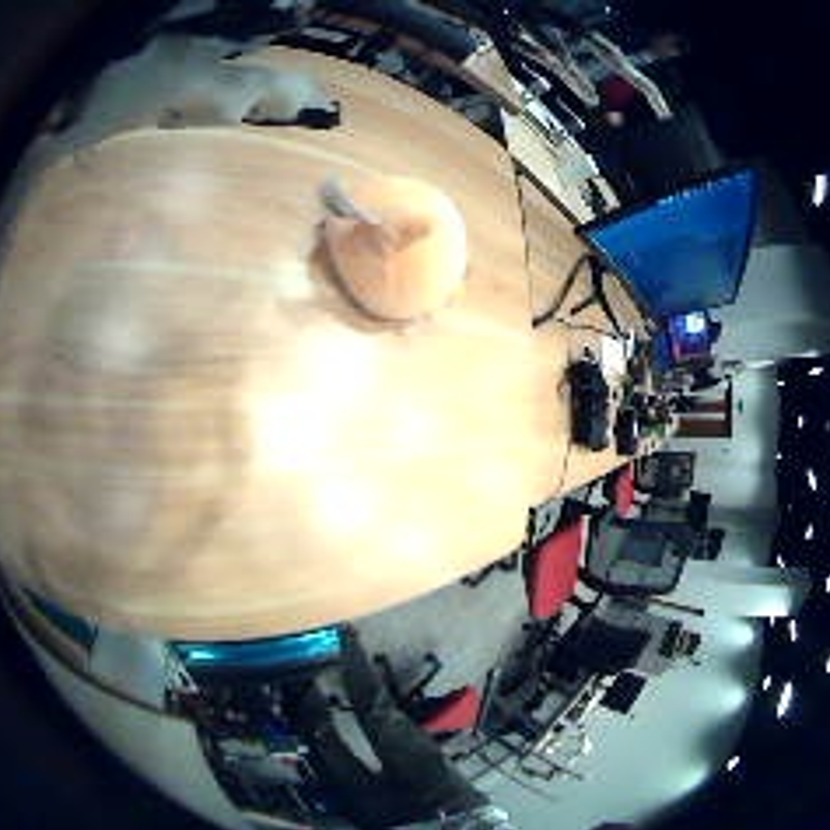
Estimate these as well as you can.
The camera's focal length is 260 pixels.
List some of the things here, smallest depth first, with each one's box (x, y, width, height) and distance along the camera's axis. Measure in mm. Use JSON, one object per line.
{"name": "orange round object", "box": [322, 175, 147, 147], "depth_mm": 170}
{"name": "black electronic device", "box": [567, 354, 42, 98], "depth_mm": 526}
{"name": "black electronic device", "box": [613, 406, 28, 49], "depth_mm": 737}
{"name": "red chair", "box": [525, 515, 63, 105], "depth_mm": 940}
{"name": "red chair", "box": [613, 466, 24, 52], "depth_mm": 1588}

